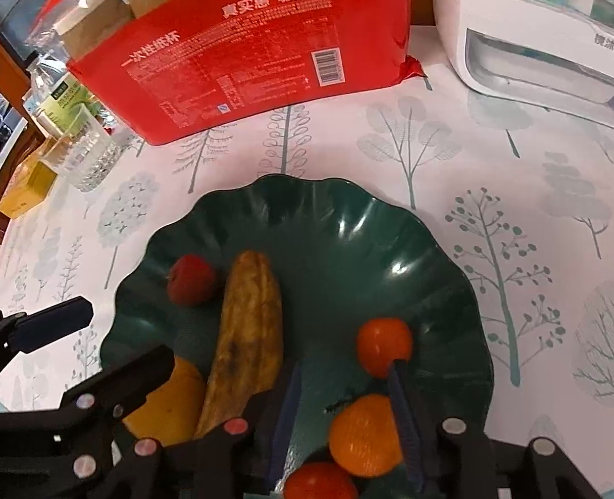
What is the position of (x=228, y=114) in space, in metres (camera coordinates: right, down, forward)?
(-0.077, -0.130, 0.270)

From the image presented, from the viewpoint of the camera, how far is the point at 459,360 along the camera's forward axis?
0.129 m

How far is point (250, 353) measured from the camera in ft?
0.454

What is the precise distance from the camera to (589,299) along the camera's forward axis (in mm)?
135

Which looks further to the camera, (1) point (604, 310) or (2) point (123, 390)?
(1) point (604, 310)

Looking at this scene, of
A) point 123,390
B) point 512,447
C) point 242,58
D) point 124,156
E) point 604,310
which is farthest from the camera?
point 124,156

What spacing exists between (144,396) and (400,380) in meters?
0.099

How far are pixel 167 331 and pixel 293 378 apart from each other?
0.125 meters

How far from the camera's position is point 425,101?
23.6 cm

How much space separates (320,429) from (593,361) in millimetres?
174

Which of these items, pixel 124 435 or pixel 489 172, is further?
pixel 489 172

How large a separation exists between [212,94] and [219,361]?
8.75 inches

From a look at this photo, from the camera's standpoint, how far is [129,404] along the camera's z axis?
0.090 metres

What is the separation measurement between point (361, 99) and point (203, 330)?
228 millimetres

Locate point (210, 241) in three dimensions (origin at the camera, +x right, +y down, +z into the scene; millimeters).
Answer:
(-66, -6, 203)

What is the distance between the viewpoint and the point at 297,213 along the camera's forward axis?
191 millimetres

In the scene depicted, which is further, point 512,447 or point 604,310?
point 604,310

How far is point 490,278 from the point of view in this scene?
16.1 cm

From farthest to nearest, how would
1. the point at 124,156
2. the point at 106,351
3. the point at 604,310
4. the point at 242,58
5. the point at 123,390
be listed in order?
the point at 124,156 > the point at 242,58 > the point at 106,351 > the point at 604,310 > the point at 123,390

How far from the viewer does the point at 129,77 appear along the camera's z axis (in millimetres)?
198

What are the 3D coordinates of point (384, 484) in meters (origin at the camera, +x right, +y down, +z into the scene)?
(0.036, 0.117, 0.118)

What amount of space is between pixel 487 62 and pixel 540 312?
215 mm

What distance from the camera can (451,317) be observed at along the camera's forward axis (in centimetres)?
13.9
